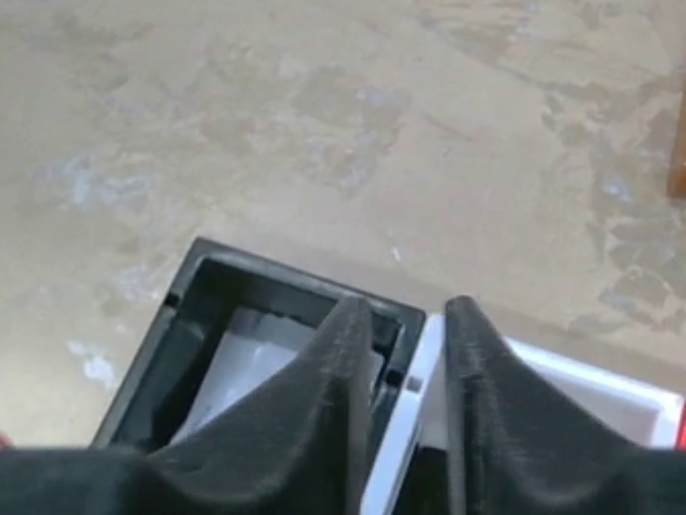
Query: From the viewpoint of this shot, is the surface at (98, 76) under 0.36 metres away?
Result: no
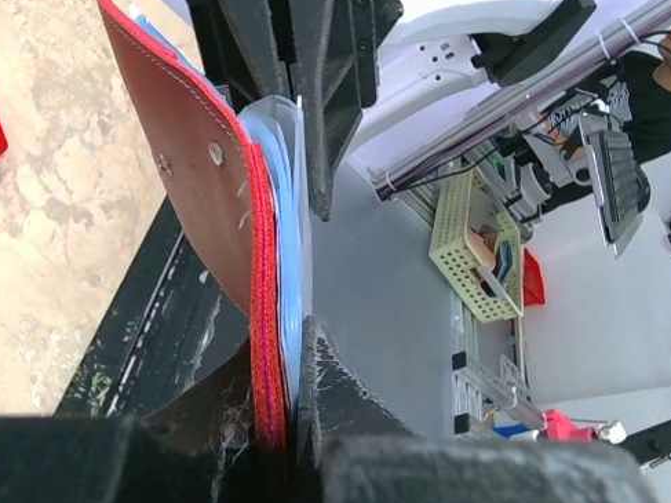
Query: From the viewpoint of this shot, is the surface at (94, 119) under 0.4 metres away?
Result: no
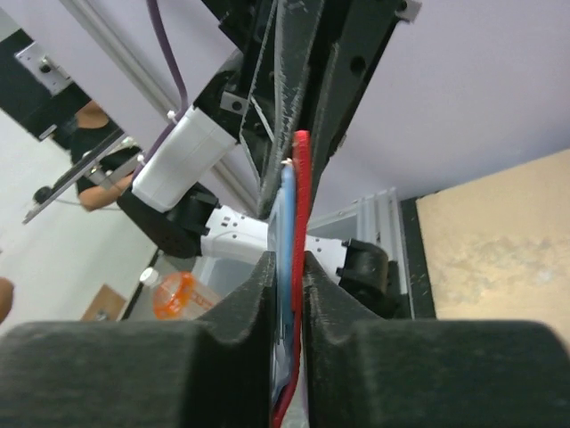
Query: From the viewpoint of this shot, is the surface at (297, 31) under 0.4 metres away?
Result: yes
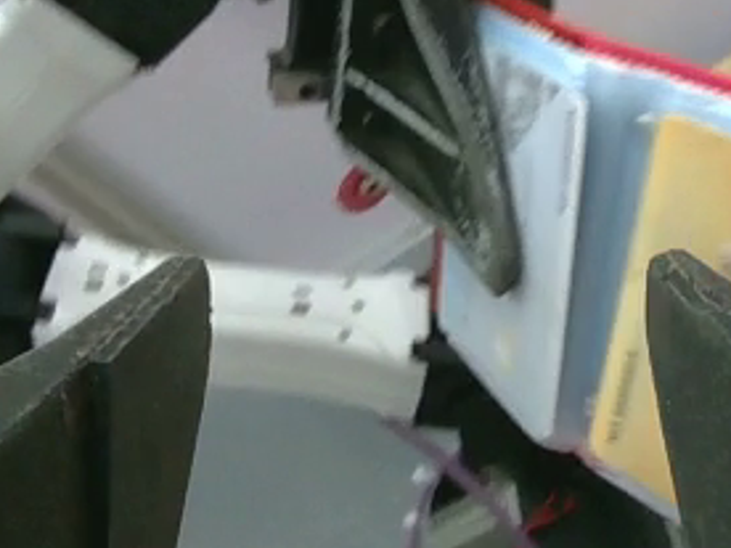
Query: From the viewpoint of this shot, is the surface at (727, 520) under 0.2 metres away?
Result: yes
